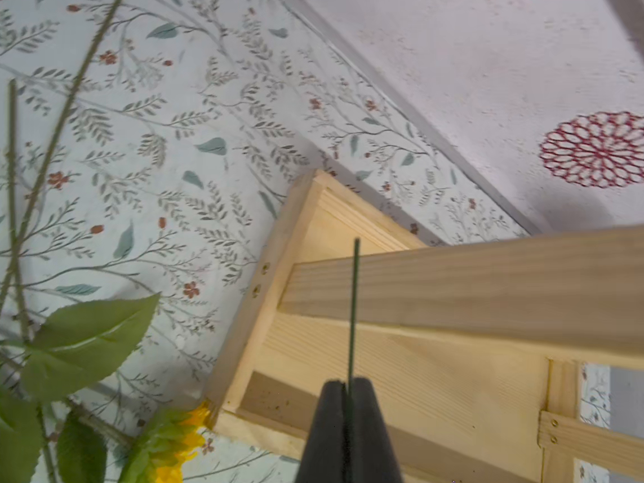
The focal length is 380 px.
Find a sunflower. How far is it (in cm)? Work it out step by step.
Location: (169, 440)
Edge pixels: (133, 445), (181, 470)
Apparent size = √((181 − 133)² + (470 − 445)²) = 54 px
Real size ≈ 3.9 cm
Distance from the camera = focal length × real size / apparent size = 380 × 3.9 / 54 = 27.4 cm
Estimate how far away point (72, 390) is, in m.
0.25
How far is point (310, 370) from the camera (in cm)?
39.0
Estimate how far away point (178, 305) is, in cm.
33.8
